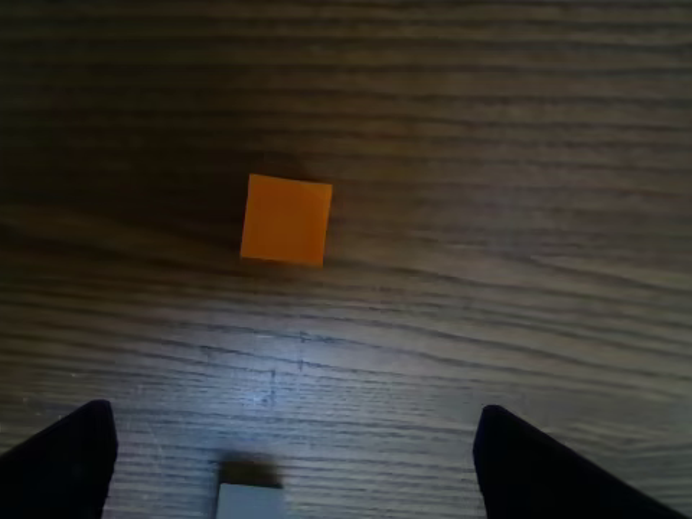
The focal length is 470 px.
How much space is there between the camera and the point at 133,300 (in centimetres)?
16.3

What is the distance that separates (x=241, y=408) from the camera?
0.580 ft

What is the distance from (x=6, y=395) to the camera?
0.157m

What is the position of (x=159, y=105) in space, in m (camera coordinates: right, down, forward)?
(-0.066, -0.054, 0.158)

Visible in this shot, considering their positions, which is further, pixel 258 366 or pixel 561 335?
pixel 561 335

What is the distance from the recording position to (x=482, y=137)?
0.186 meters

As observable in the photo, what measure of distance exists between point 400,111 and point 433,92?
15 millimetres

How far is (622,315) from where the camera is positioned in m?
0.207

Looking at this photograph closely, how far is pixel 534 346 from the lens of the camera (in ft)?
0.654

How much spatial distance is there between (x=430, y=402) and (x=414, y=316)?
3.6cm

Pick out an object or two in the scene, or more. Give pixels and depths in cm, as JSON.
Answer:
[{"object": "cube", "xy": [287, 218], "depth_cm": 14.6}]

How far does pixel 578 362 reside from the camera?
20.5cm

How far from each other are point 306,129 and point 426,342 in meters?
0.094

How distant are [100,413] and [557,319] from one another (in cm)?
17.6

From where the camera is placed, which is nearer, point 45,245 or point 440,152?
point 45,245

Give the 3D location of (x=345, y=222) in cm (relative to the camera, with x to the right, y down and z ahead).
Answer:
(-0.1, -1.4, 17.8)

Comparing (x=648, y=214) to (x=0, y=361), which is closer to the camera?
(x=0, y=361)

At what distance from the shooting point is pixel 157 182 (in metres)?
0.160
